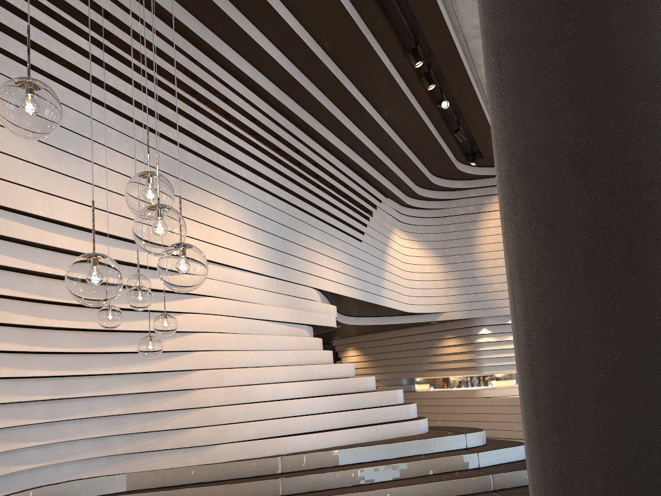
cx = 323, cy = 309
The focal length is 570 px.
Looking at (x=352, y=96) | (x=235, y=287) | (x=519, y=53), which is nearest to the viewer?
(x=519, y=53)

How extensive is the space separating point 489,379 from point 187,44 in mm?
10266

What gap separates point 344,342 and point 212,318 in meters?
11.1

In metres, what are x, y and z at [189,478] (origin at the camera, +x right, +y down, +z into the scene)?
(-1.26, 1.58, 5.32)

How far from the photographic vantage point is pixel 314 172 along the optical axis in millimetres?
8512

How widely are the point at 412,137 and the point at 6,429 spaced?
26.7 ft

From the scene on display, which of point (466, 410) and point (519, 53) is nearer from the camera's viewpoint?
point (519, 53)

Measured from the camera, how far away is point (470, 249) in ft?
41.7

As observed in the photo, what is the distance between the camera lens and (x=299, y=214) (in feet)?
25.4

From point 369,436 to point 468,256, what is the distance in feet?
24.5

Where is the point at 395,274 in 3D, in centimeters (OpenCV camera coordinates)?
(146, -72, 1159)

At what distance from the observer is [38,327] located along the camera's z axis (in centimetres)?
427

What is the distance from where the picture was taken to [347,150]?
9.38 m

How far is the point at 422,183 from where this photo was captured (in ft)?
39.8

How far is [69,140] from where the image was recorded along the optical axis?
4.22 meters

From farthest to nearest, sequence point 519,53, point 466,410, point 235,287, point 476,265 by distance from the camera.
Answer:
point 466,410, point 476,265, point 235,287, point 519,53

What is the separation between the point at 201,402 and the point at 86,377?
108 cm

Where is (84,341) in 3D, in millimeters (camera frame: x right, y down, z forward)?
(-1950, 258, 4631)

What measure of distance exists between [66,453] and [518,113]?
5031 mm

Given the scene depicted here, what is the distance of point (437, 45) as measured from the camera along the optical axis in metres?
7.64

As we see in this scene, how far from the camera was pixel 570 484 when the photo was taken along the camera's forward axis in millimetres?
640

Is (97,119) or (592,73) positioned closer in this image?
(592,73)

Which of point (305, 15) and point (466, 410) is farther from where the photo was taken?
point (466, 410)
